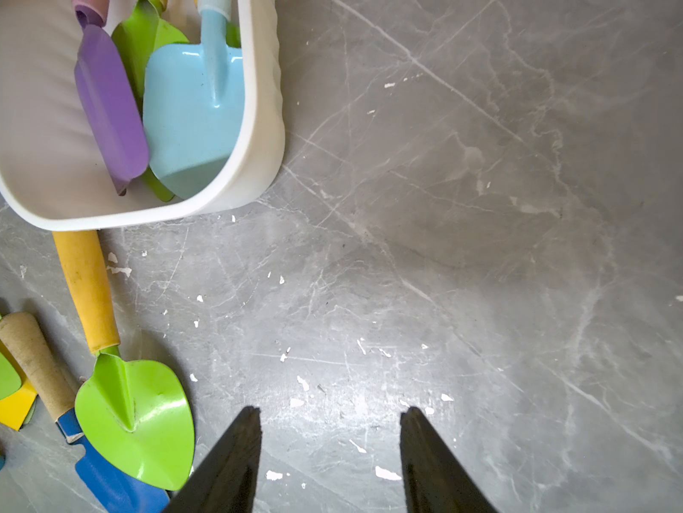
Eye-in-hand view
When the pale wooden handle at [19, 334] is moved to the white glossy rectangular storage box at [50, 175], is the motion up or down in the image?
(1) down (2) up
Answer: (2) up
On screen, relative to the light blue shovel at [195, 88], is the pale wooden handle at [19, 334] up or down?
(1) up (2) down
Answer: (2) down
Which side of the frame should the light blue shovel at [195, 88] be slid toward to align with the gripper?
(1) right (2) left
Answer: (1) right
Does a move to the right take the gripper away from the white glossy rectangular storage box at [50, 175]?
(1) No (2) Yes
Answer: (2) Yes
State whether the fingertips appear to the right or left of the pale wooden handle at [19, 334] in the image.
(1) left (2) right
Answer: (2) right
